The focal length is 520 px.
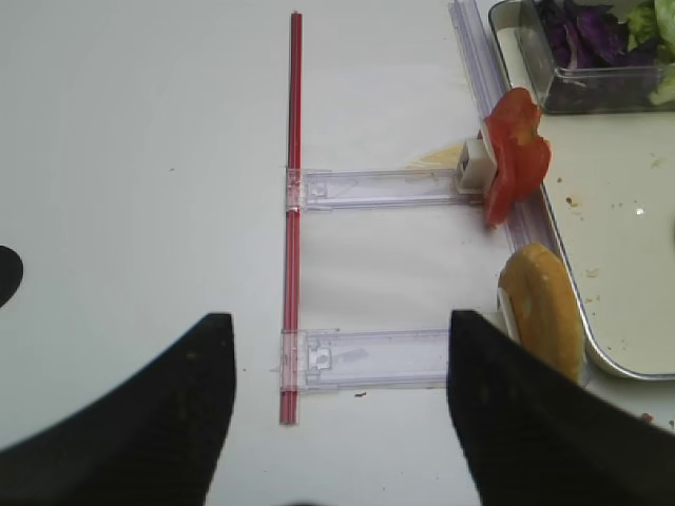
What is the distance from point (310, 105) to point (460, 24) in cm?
17.9

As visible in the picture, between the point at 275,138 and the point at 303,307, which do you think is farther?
the point at 275,138

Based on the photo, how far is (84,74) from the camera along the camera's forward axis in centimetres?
48.2

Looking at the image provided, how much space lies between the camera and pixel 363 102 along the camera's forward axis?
455 mm

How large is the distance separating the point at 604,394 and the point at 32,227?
1.354ft

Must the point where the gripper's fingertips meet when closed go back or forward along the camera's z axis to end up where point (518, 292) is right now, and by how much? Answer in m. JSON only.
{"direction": "forward", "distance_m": 0.168}

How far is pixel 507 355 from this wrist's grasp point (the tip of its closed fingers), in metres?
0.041

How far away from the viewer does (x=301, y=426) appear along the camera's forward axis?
12.25 inches

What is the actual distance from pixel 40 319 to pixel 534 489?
1.176ft

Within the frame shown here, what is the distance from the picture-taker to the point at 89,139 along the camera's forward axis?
43.7 cm

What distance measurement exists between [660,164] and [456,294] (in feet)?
0.670

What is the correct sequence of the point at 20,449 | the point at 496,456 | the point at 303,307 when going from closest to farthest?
the point at 20,449 → the point at 496,456 → the point at 303,307

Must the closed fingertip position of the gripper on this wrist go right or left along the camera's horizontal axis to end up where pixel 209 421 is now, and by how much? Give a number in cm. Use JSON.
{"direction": "left", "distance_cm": 2.7}

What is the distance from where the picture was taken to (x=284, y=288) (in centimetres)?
36.0

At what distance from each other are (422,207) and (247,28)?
10.44 inches

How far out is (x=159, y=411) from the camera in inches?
3.03

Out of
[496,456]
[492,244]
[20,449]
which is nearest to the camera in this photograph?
[20,449]

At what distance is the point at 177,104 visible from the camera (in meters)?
0.458

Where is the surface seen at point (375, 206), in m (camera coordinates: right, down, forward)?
(0.029, -0.017, 0.396)

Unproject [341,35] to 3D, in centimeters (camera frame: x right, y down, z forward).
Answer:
(0.2, -18.8, 50.5)

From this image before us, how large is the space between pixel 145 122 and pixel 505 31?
0.344 metres

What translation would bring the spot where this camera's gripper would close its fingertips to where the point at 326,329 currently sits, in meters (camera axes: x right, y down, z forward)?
(-0.009, 0.039, 0.222)

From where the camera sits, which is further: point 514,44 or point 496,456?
point 514,44

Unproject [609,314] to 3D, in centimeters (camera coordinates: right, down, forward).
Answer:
(17.8, 5.7, 34.3)

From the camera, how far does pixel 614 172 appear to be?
1.334ft

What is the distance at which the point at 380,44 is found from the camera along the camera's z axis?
49.6 cm
